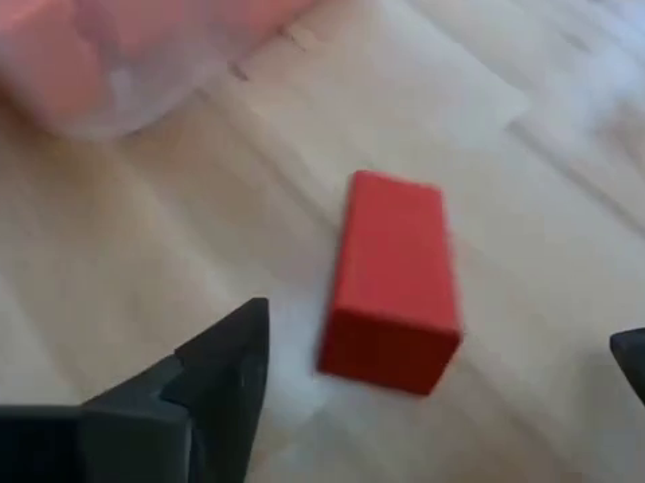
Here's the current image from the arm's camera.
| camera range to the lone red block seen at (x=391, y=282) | 4.1in |
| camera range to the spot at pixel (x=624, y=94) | 6.7in |
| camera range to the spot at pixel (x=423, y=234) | 4.7in |
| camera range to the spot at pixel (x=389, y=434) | 4.1in |
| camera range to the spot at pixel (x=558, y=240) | 5.3in |
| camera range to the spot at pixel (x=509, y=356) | 4.6in |
